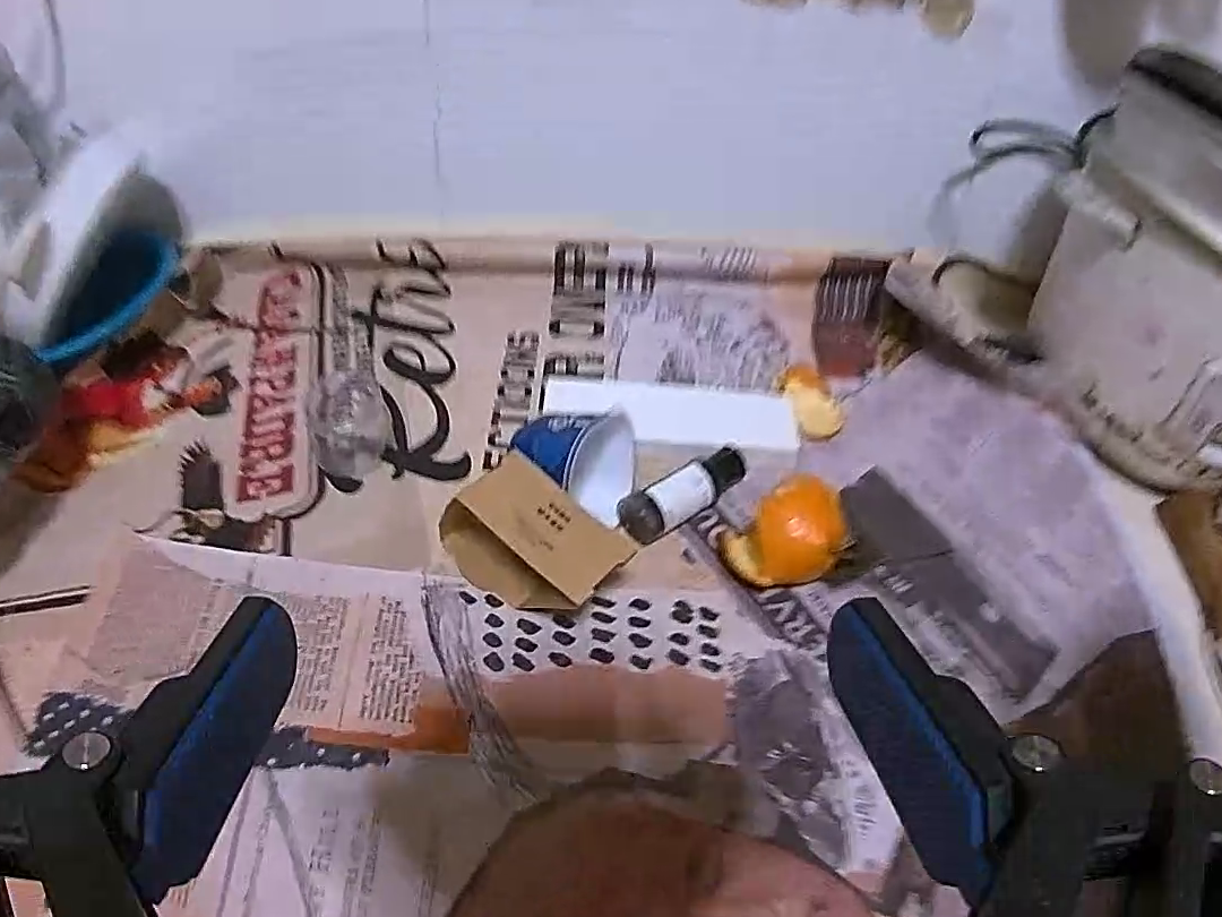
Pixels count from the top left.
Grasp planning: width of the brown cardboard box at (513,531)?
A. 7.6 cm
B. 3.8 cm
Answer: A
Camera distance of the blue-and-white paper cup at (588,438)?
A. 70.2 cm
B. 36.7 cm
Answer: B
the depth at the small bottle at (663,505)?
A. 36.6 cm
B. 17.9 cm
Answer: A
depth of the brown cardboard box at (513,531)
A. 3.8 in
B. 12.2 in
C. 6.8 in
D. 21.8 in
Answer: B
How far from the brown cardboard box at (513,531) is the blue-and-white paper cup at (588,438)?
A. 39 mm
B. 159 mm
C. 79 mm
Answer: C
